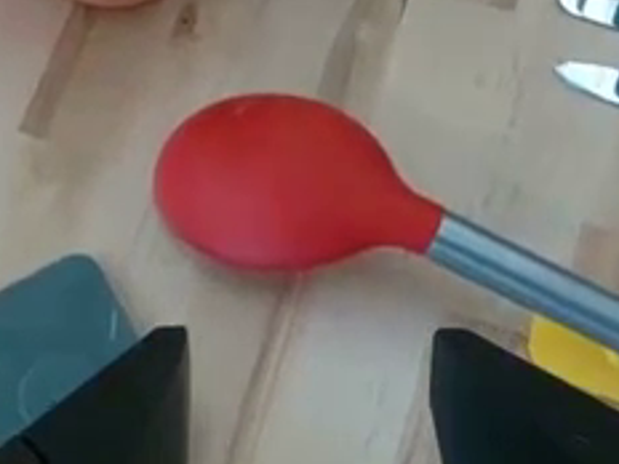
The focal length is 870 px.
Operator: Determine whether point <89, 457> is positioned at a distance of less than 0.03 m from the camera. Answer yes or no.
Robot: No
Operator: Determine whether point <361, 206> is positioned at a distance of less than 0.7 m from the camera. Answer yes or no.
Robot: Yes
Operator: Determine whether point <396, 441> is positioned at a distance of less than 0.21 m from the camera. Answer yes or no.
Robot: No
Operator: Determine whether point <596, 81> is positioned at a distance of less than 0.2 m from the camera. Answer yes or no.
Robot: No
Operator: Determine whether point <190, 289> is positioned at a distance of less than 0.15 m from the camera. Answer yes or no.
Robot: No
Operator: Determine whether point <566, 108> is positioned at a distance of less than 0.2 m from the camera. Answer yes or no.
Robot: No
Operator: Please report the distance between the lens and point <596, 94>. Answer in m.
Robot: 0.349
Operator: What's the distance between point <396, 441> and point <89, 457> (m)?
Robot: 0.250
